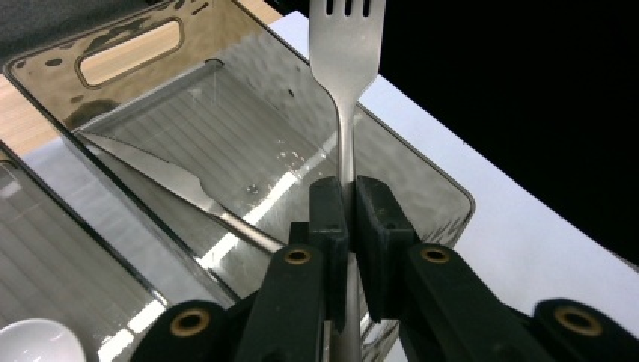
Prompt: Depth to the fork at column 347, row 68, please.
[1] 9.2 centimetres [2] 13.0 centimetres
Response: 1

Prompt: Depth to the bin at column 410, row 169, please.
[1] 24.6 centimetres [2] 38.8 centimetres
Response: 1

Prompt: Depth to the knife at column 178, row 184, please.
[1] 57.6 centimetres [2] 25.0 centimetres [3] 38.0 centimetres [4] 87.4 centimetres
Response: 2

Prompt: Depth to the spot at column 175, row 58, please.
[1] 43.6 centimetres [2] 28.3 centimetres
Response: 2

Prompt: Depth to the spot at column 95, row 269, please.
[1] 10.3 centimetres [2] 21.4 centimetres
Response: 2

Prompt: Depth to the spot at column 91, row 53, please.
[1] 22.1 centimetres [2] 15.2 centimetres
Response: 1

